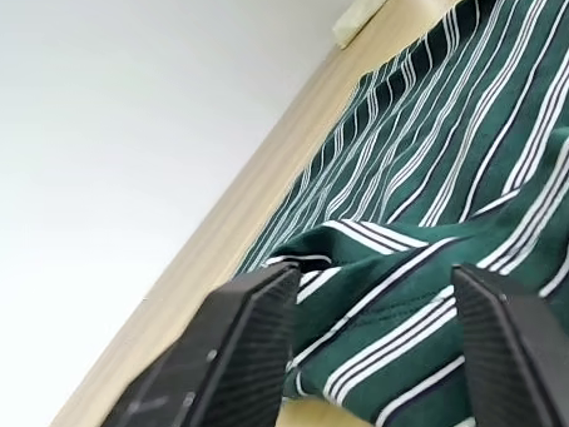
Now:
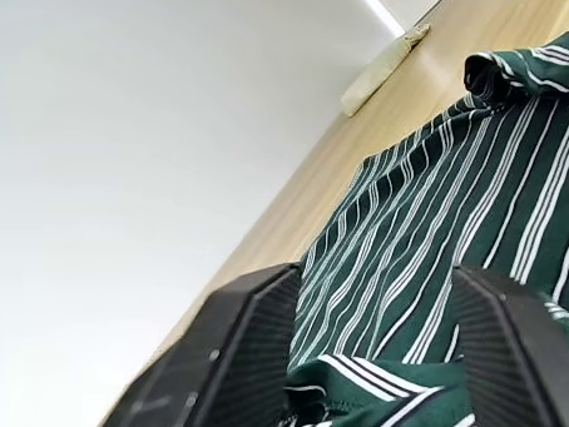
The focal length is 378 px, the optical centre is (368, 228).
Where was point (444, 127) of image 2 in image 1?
[449, 24]
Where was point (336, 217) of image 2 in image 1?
[332, 134]
